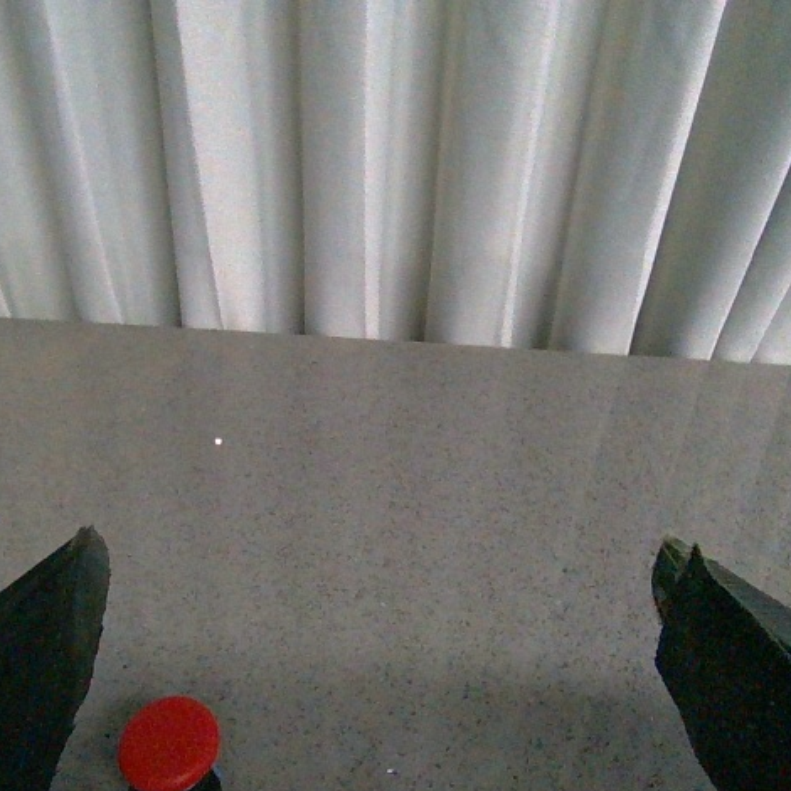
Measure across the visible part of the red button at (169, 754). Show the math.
Physical size ≈ 3.8 cm
Opposite edges: (116, 761), (218, 749)
Apparent size = √((218 − 116)² + (761 − 749)²) = 103 px
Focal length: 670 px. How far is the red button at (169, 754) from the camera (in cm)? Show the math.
Distance = focal length × physical size ÷ apparent size = 670 × 3.8 ÷ 103 = 24.7 cm
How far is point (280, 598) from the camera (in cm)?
40.8
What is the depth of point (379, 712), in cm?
34.0
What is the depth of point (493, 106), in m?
0.57
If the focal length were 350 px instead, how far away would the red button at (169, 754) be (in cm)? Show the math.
Distance = focal length × physical size ÷ apparent size = 350 × 3.8 ÷ 103 = 12.9 cm
